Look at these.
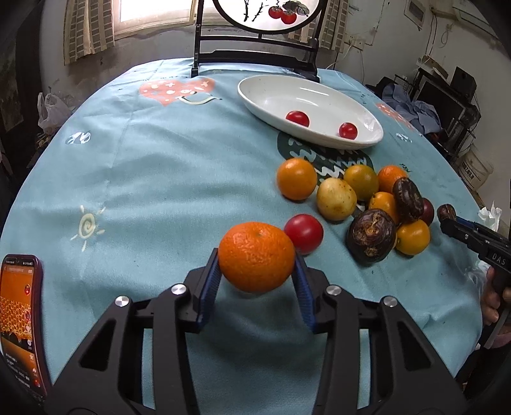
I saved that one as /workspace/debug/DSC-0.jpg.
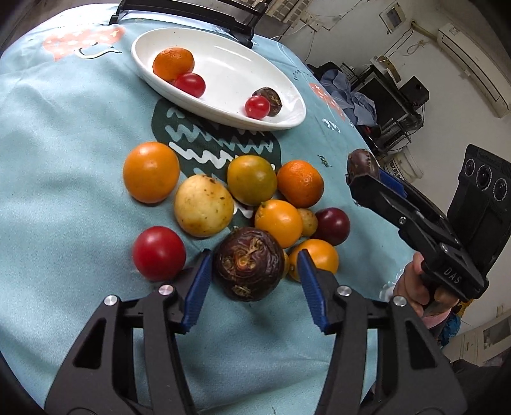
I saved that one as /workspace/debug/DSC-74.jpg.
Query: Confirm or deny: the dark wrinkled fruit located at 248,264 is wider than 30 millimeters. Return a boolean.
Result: True
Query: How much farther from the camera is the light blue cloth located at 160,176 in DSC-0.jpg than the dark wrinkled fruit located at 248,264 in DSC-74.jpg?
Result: 71 millimeters.
